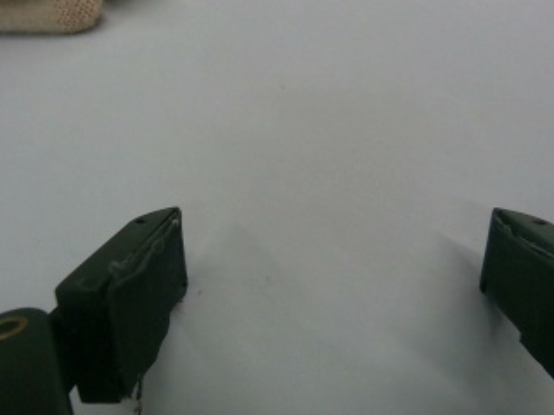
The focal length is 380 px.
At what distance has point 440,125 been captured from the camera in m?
0.128

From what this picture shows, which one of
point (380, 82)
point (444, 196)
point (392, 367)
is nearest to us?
point (392, 367)

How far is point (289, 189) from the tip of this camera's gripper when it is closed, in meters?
0.019

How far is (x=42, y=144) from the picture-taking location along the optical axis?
133 millimetres

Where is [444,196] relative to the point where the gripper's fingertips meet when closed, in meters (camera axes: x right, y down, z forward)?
(0.036, -0.010, 0.003)

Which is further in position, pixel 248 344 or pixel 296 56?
pixel 296 56

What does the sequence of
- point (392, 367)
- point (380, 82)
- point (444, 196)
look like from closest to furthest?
1. point (392, 367)
2. point (444, 196)
3. point (380, 82)

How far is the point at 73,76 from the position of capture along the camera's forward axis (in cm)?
14.7

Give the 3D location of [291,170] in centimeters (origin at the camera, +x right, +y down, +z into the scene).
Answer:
(0.5, -1.2, 12.2)

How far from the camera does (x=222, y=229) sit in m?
0.114

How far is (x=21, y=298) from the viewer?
10.8cm

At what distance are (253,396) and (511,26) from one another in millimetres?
171

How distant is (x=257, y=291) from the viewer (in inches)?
4.11

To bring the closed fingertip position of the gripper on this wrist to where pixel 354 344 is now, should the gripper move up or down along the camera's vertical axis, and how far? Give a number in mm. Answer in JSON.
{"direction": "down", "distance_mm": 29}

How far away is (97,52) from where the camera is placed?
0.153 m

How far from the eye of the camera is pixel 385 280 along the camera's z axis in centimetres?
10.4

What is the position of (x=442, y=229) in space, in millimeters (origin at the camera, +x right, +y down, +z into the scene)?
(50, 7, 110)

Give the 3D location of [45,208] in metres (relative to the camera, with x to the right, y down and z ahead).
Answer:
(-0.071, 0.000, 0.121)

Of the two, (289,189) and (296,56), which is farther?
(296,56)

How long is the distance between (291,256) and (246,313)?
0.020 meters

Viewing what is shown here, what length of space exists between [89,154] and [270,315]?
8.2cm

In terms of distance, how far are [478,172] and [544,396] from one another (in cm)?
6.6

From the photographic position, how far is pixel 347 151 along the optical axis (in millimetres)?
125

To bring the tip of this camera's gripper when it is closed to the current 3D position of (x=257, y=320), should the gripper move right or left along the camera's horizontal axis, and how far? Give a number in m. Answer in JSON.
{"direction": "left", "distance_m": 0.022}

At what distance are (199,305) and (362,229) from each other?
5.1 centimetres

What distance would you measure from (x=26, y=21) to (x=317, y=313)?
0.162 metres
